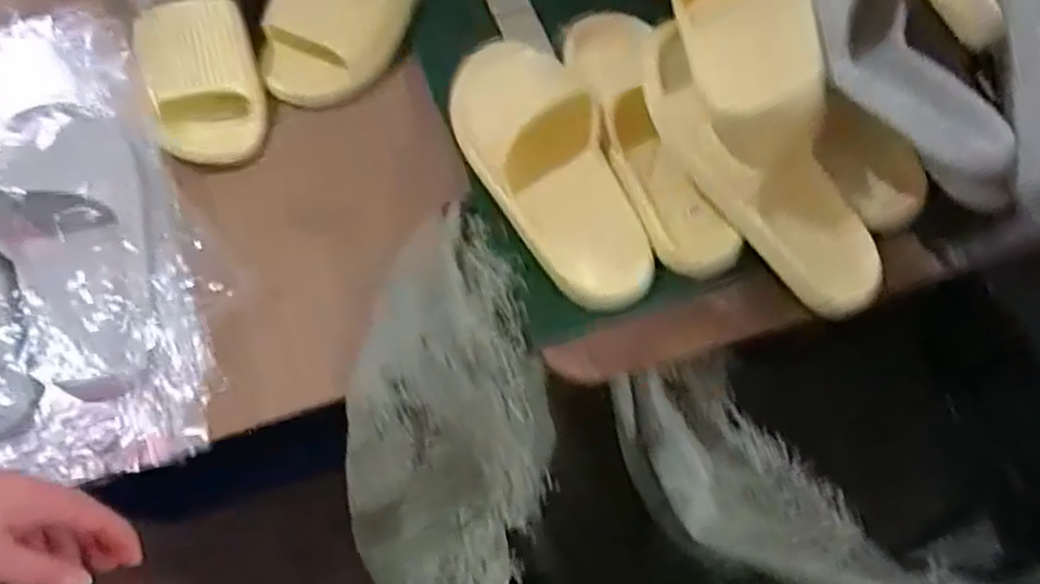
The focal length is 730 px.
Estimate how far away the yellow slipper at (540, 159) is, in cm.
59.9
